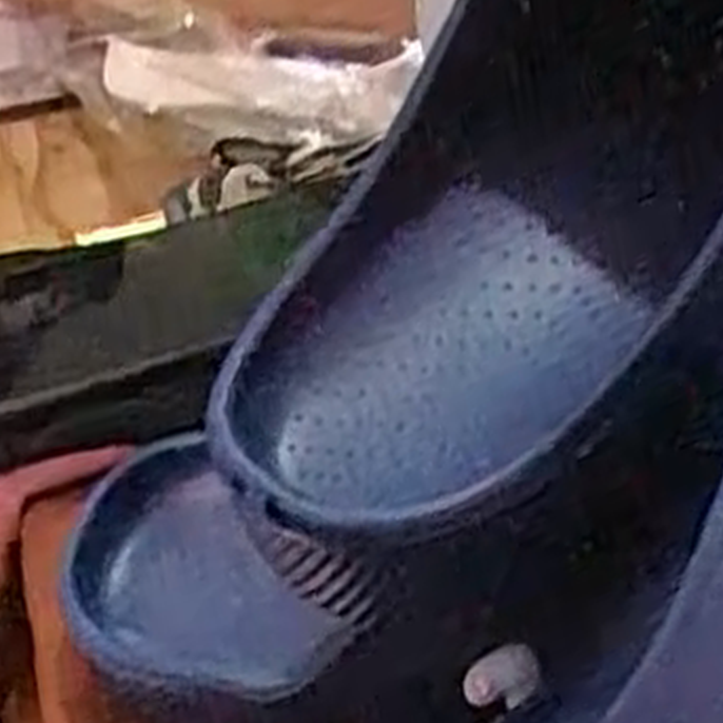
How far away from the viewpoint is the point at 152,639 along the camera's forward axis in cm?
48.2

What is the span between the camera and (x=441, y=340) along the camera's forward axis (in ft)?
1.250

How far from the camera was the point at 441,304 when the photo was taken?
0.384 meters

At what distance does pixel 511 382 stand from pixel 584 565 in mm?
78

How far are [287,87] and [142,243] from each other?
0.091 m

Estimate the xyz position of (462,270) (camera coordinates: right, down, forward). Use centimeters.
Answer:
(2.5, -2.3, 38.7)

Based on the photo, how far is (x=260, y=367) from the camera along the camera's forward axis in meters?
0.378

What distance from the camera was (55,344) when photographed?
0.699 meters

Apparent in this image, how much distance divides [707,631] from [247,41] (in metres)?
0.430

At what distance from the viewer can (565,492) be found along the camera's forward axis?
1.374ft

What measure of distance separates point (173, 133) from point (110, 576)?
266 mm

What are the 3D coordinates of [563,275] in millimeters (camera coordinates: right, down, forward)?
(51, -22, 388)

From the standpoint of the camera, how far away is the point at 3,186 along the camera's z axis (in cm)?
74.5

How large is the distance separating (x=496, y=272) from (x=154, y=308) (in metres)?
0.331

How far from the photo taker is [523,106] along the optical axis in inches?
15.16

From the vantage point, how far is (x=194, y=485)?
49.9 centimetres

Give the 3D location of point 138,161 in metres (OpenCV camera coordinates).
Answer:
(-0.104, -0.092, 0.721)
